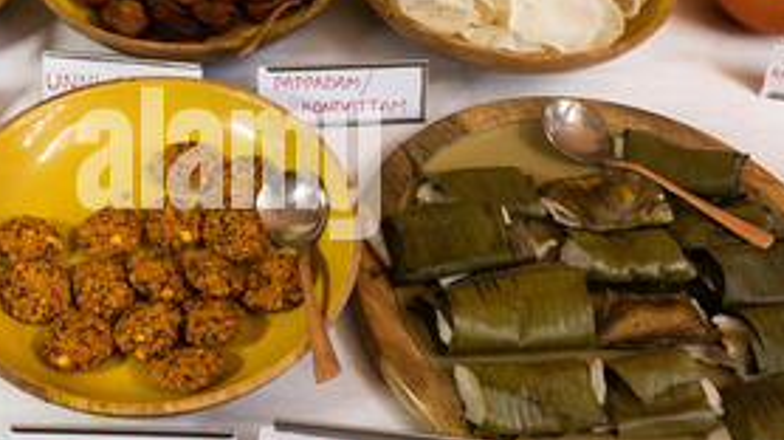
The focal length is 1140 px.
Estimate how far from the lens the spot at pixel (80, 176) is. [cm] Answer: 91.3 cm
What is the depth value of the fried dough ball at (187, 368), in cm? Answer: 76.3 cm
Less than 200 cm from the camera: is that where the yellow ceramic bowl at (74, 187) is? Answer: Yes
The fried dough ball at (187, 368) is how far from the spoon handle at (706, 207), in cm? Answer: 41.1 cm
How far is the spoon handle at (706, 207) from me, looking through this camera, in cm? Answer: 85.7 cm
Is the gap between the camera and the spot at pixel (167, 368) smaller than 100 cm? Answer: Yes
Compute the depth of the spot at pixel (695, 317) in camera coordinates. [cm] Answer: 80.3 cm
